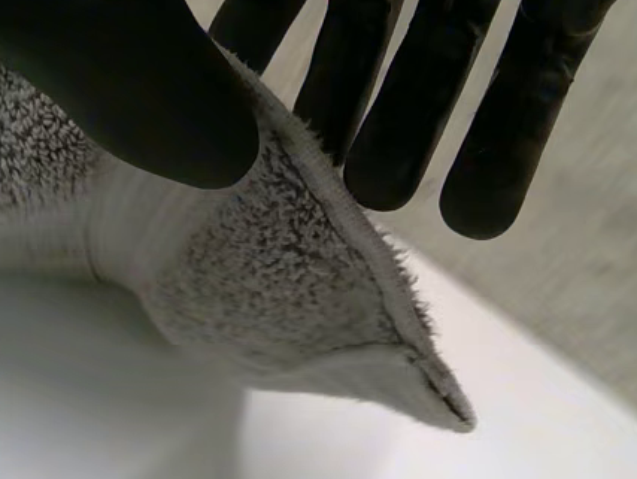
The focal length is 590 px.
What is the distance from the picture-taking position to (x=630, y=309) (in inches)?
24.17

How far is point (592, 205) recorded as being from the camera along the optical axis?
60.5cm

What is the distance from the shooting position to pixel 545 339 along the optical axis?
657mm

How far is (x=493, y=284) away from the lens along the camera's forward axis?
2.183 feet

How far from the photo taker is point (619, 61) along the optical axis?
56.7cm

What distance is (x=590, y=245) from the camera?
616 mm

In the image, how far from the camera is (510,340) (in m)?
0.62

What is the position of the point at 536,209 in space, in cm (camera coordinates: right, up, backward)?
(22.9, 3.2, -62.9)

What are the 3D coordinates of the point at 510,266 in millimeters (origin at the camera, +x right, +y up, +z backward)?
(210, -29, -653)

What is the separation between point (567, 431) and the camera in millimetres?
522

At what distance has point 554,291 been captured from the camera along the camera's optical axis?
0.64m

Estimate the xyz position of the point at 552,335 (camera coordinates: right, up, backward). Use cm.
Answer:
(25.4, -10.4, -65.2)
